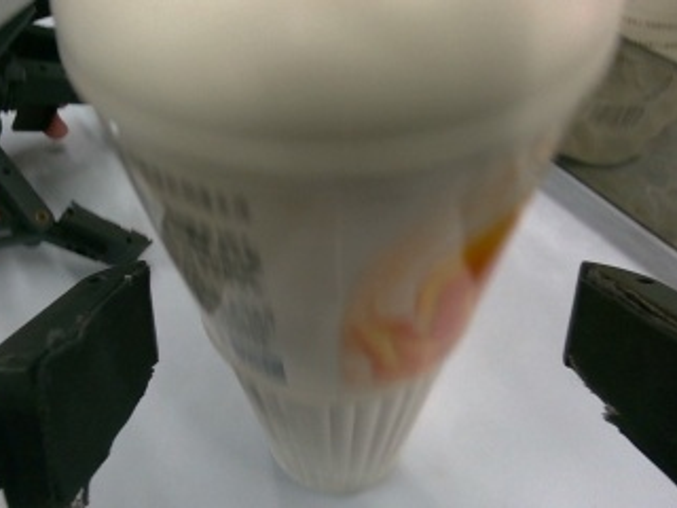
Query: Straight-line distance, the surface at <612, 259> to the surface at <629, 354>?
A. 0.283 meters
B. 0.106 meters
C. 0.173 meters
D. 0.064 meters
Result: C.
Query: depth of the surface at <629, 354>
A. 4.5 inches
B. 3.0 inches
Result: B.
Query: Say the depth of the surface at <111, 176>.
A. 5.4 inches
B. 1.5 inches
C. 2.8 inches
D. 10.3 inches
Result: D.
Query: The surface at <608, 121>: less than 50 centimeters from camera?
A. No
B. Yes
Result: B.
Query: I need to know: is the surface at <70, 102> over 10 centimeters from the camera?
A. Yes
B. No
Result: A.
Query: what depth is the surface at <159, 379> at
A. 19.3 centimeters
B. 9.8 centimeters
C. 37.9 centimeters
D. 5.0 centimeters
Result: A.
